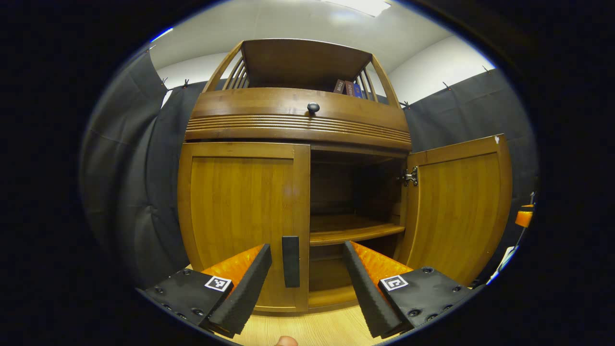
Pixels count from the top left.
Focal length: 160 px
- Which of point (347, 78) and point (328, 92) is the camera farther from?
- Point (347, 78)
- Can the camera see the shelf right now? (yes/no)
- Yes
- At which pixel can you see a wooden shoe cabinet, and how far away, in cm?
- (298, 120), 29 cm
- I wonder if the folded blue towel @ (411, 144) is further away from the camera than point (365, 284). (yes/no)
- There isn't a folded blue towel in this view.
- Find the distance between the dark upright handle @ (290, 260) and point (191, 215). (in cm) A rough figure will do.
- 23 cm
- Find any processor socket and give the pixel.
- No processor socket in view, so I can't say.
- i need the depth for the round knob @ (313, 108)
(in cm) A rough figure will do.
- 29 cm
